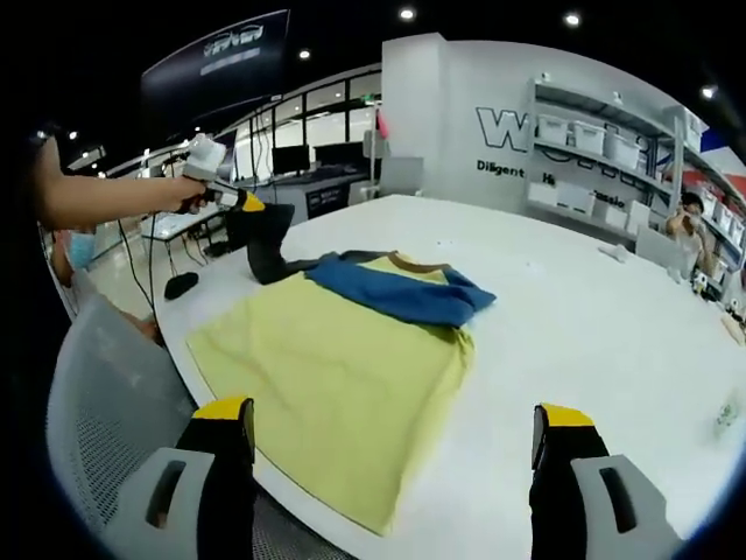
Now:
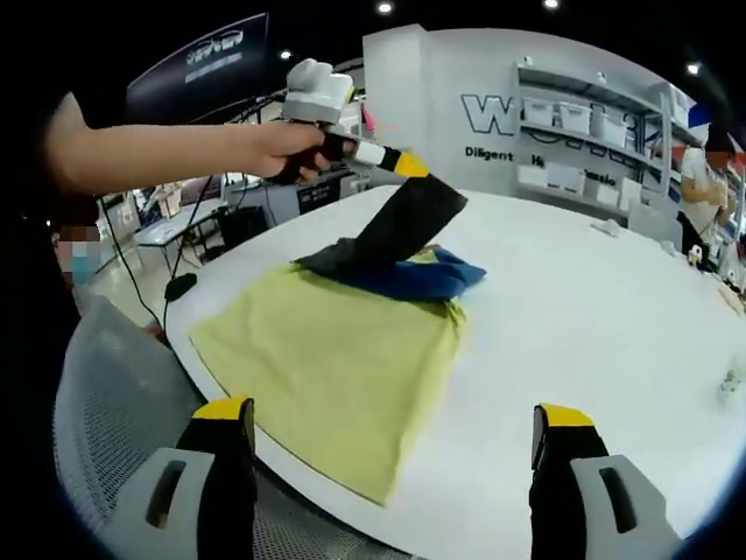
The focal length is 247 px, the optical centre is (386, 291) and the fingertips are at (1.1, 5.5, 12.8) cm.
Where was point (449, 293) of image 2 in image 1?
[458, 318]
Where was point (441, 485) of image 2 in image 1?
[441, 518]
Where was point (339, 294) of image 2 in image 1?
[343, 310]
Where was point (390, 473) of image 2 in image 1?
[390, 505]
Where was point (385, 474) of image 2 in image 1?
[384, 505]
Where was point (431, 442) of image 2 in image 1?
[435, 477]
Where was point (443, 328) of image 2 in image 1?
[450, 355]
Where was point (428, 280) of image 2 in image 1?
[436, 302]
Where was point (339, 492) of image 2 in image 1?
[338, 520]
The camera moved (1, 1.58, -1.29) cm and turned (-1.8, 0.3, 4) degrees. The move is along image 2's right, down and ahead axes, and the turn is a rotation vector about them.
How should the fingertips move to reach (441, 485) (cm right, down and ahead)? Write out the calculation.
In image 1: (441, 518)
Lens distortion: too large to triangulate
Estimated depth ≈ 14.4 cm
Right of the camera ≈ 4.3 cm
Down from the camera ≈ 15.1 cm
From the fingertips = (right, down, depth) - fingertips = (4.3, 15.1, 14.4) - (1.1, 5.5, 12.8) = (3.2, 9.6, 1.6) cm
If I closed now, would that point be between the fingertips? no
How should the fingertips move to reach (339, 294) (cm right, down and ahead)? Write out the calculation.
In image 1: (343, 310)
Lens distortion: too large to triangulate
Estimated depth ≈ 37.6 cm
Right of the camera = (x - centre x) · depth / focal length = (339 - 386) · 37.6 / 247 = -7.2 cm
Down from the camera = (y - centre y) · depth / focal length = (294 - 291) · 37.6 / 247 = 0.5 cm
From the fingertips = (right, down, depth) - fingertips = (-7.2, 0.5, 37.6) - (1.1, 5.5, 12.8) = (-8.3, -5.0, 24.8) cm
If I closed now, would that point be between the fingertips? no
